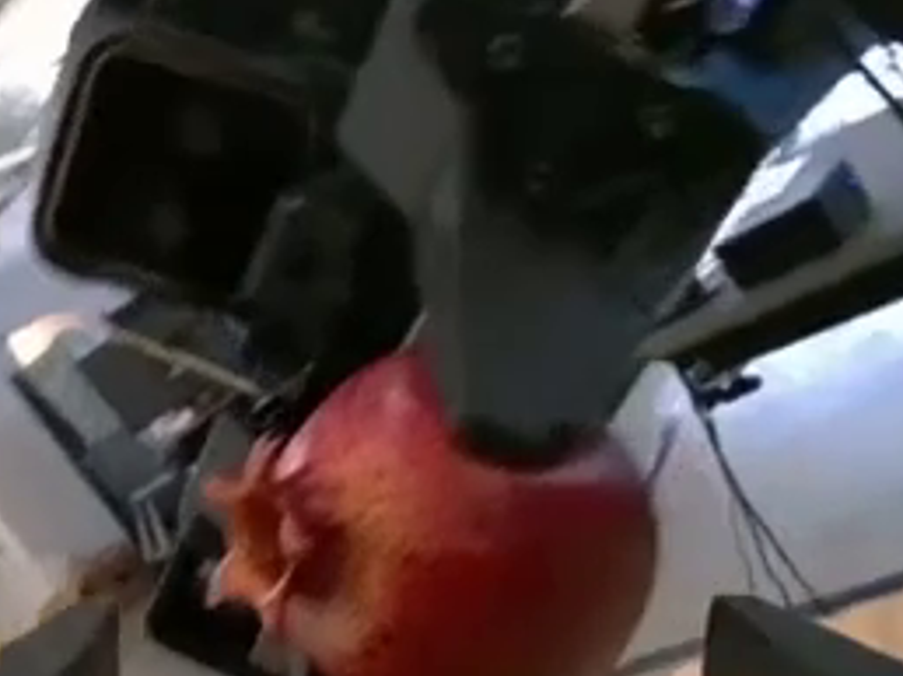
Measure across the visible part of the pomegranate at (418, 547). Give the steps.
True size ≈ 4.7 cm
Endpoints: (243, 473), (629, 638)
Size in the image = √((629 - 243)² + (638 - 473)²) = 420 px
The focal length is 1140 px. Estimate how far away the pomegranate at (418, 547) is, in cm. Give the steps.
Distance from the camera = focal length · true size / size in the image = 1140 · 4.7 / 420 = 12.8 cm
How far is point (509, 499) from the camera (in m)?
0.12
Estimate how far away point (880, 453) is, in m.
2.77
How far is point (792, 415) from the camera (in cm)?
324.4
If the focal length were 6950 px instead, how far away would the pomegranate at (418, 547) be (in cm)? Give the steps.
Distance from the camera = focal length · true size / size in the image = 6950 · 4.7 / 420 = 77.8 cm
